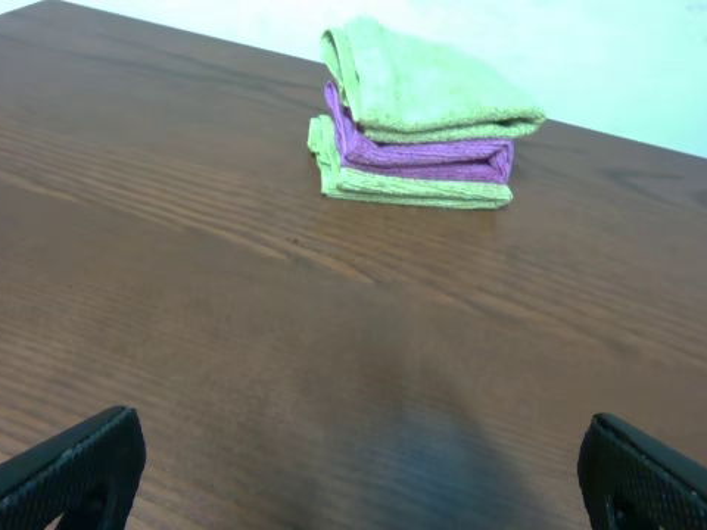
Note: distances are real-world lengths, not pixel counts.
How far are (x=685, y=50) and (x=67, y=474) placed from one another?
0.64 m

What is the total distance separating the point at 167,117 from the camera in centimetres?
44.6

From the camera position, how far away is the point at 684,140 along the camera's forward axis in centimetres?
56.0

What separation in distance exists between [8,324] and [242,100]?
31.1 cm

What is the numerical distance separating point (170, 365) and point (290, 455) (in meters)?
0.08

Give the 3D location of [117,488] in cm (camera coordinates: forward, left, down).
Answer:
(8.8, 4.3, 4.1)

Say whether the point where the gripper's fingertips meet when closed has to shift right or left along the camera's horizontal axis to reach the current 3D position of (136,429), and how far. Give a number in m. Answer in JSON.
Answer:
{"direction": "left", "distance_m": 0.043}

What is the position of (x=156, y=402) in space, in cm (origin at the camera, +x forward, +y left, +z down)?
(24.2, 10.0, 7.0)

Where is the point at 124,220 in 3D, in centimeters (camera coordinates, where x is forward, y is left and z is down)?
(33.6, 16.1, -3.2)

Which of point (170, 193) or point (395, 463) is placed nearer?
point (395, 463)

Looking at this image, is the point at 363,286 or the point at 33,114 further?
the point at 33,114

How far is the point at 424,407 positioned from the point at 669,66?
497 mm

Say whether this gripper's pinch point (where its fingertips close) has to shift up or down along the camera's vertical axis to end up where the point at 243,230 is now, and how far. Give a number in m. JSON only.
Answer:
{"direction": "up", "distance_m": 0.059}

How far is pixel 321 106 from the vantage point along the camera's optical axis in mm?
506

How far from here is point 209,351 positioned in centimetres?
26.8

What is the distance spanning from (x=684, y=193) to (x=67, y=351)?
55.4cm

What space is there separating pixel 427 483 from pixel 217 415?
10.9cm

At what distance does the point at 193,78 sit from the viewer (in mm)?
512

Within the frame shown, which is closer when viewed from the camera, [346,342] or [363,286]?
[346,342]

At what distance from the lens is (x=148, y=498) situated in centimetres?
21.0

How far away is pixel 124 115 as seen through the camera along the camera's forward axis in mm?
438

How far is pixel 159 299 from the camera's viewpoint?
0.29 meters

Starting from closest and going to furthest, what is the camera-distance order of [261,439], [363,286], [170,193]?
[261,439], [363,286], [170,193]

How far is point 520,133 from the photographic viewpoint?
365 millimetres

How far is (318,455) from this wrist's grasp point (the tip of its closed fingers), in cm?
15.2

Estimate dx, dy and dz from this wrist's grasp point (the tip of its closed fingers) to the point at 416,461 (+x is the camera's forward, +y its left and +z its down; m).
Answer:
(0.143, -0.031, 0.064)

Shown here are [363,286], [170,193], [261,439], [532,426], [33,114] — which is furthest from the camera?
[33,114]
